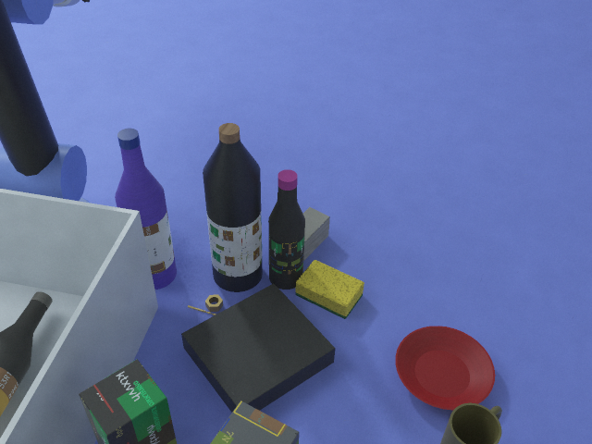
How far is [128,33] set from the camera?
177.1 cm

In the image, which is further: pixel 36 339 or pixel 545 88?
pixel 545 88

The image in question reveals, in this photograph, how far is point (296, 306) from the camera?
3.547 ft

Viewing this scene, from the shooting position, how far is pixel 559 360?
1014 millimetres

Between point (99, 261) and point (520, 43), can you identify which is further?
point (520, 43)

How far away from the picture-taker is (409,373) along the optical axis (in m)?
0.979

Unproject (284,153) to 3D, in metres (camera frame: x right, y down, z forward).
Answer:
(-0.025, -0.151, 1.391)

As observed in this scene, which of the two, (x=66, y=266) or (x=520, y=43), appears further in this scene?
(x=520, y=43)

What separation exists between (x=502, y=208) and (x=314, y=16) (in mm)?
909

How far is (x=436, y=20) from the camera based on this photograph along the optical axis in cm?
187.0

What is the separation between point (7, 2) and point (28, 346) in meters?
0.507

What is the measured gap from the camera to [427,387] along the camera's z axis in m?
0.968

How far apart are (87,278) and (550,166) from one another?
976 mm

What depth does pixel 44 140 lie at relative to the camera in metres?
1.019

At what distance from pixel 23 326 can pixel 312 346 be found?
0.440 meters

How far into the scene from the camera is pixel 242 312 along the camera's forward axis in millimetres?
1020

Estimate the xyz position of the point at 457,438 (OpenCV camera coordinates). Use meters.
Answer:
(0.203, 0.273, 0.801)
